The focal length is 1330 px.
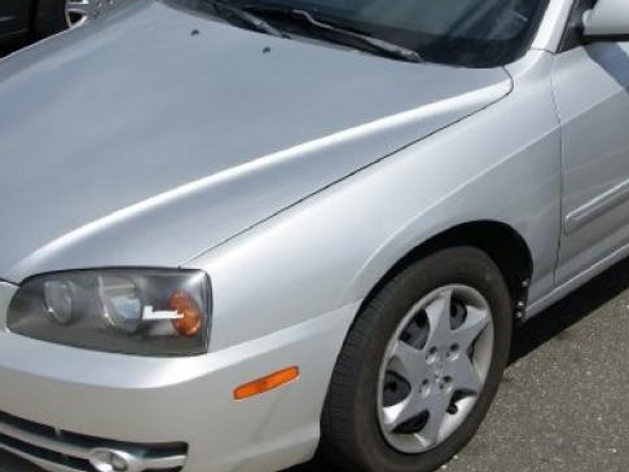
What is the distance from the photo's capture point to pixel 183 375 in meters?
3.11

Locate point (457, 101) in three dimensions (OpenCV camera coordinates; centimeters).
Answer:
(39, -37, 360)

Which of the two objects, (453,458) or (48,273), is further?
(453,458)

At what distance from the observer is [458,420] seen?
375cm

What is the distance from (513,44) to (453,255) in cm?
70

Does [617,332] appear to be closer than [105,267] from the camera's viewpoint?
No

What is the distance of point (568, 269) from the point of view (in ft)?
13.2

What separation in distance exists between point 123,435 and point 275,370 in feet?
1.27

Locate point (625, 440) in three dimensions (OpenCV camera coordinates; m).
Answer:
(0.90, 0.59, 3.85)

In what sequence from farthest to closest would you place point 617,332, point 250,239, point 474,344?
point 617,332, point 474,344, point 250,239

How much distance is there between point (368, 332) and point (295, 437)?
12.4 inches

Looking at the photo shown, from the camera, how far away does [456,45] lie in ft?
12.6

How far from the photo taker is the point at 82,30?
4.57 meters

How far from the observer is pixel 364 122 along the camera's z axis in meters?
3.52

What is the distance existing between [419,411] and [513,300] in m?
0.53

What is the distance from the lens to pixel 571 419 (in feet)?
13.0

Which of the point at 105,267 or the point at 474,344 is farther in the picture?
the point at 474,344

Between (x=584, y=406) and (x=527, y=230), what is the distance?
0.65 m

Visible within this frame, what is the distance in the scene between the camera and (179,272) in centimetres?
313

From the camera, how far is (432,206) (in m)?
3.39

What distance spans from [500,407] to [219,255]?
4.23 ft

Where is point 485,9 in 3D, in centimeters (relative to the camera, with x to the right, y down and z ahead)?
(51, -68, 392)

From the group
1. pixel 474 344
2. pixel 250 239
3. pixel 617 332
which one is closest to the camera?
pixel 250 239
